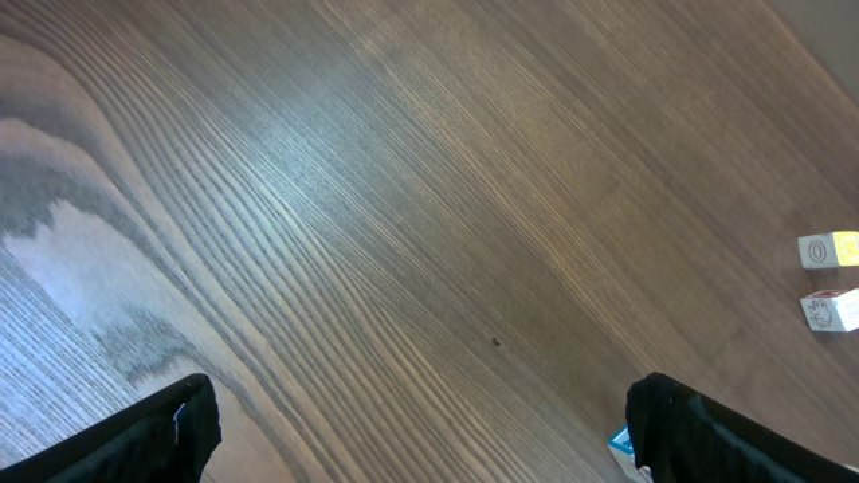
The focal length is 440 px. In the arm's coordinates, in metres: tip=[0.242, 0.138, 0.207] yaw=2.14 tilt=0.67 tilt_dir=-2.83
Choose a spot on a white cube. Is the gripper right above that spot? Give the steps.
White cube: at (830, 306)
Spot straight below the gripper: (366, 345)
Offset right in the image ≈ 0.389 m
Offset up in the image ≈ 0.033 m
Image right, in the arm's axes = (cos(yaw), sin(yaw)) = (cos(2.14), sin(2.14)) = (-0.539, 0.842)
Image up, in the arm's axes = (-sin(yaw), cos(yaw)) = (-0.842, -0.539)
Move = offset right × image right + offset up × image up = 0.389 × (-0.539, 0.842) + 0.033 × (-0.842, -0.539) = (-0.237, 0.310) m
New position = tip + move = (0.242, 0.138) + (-0.237, 0.310) = (0.005, 0.448) m
Length of the move = √((-0.237)² + 0.310²) = 0.390 m
Lined up (within 0.02 m)? 0.390 ≥ 0.02, so no
